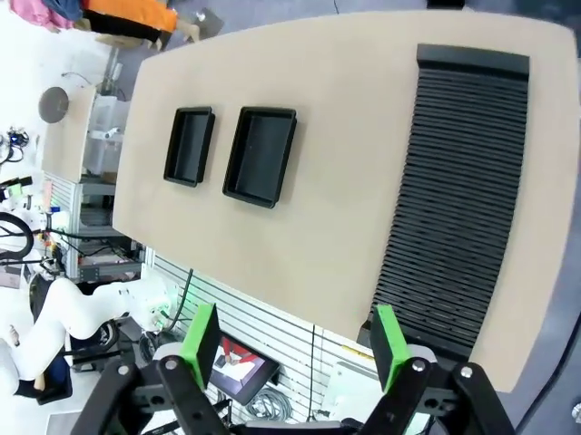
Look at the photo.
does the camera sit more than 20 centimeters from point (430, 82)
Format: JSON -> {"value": true}
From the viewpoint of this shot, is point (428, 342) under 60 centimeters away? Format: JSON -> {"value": true}
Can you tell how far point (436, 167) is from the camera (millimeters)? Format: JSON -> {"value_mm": 439}
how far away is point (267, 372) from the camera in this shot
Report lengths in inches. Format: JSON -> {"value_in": 30.5}
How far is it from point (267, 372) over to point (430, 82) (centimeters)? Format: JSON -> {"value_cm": 73.7}
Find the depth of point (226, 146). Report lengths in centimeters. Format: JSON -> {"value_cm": 70.6}
